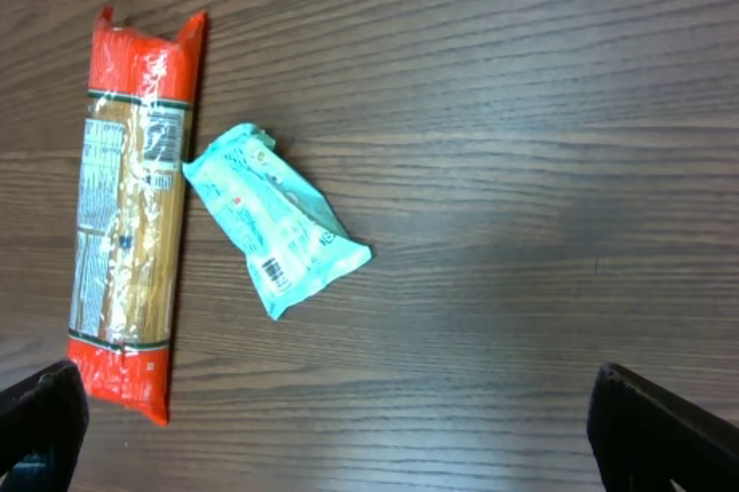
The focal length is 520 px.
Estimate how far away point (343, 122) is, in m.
0.363
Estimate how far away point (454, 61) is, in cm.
33.9
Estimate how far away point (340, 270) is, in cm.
35.2
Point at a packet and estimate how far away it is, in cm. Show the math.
Location: (273, 217)
Edges: (226, 134), (322, 287)
Apparent size = sqrt((322 - 226)^2 + (287 - 134)^2) = 181 px
Physical size ≈ 12.5 cm
Depth = focal length * physical size / apparent size = 520 * 12.5 / 181 = 35.9 cm
